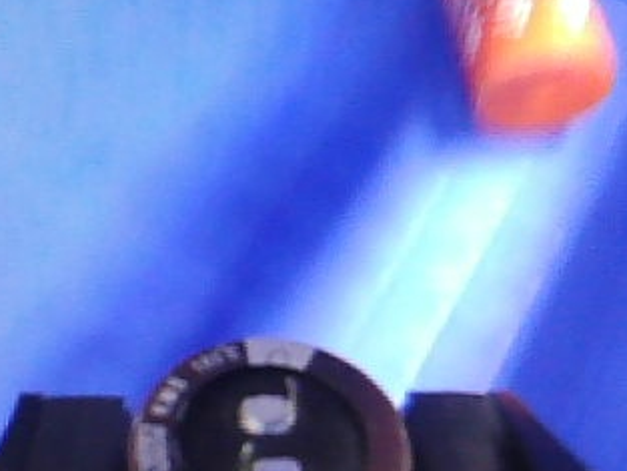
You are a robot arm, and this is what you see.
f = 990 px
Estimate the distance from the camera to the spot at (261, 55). 37.8 cm.
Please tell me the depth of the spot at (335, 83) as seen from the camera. 37.7 cm.
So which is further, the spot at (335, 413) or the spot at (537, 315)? The spot at (537, 315).
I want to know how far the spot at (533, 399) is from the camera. 30.7 cm.
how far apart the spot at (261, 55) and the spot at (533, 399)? 16.2 cm.
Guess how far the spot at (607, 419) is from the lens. 31.2 cm.
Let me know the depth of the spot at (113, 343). 31.1 cm.
